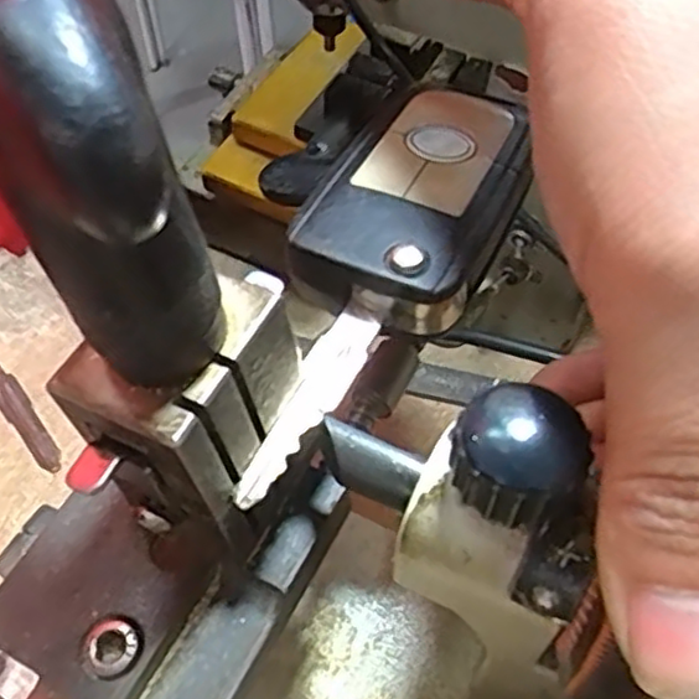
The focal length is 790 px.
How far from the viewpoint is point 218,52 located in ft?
5.498

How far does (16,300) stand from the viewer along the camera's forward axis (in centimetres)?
31.1

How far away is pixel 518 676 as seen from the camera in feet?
0.477

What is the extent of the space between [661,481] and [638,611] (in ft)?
0.056

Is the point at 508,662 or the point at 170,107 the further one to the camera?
the point at 170,107

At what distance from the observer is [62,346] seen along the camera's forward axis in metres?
0.301

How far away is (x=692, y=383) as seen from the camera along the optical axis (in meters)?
0.089

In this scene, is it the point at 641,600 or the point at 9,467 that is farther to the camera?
the point at 9,467

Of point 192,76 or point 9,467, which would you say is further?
point 192,76

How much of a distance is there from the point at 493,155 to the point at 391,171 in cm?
2.1

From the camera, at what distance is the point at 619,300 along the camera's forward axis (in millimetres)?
92

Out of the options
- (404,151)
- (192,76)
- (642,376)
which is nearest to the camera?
(642,376)

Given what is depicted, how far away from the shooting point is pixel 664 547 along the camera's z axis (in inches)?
3.68

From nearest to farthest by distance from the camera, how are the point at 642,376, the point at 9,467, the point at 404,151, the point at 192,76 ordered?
the point at 642,376 < the point at 404,151 < the point at 9,467 < the point at 192,76

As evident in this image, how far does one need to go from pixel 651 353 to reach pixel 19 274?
28.6cm

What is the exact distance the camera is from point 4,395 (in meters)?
0.287

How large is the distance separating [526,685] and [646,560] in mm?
64

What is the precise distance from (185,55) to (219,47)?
0.384ft

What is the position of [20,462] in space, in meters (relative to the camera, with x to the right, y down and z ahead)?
(-0.113, 0.039, 0.272)

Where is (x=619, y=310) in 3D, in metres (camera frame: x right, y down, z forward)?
(0.032, -0.005, 0.093)

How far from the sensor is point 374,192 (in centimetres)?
15.3

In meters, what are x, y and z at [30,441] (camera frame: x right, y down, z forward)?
(-0.111, 0.032, 0.277)

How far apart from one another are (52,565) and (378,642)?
8.2 cm
